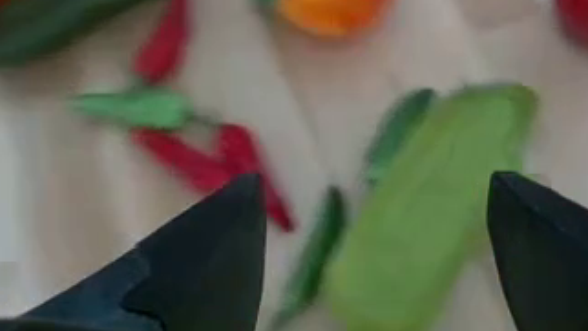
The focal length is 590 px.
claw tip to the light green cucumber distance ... 10.6 centimetres
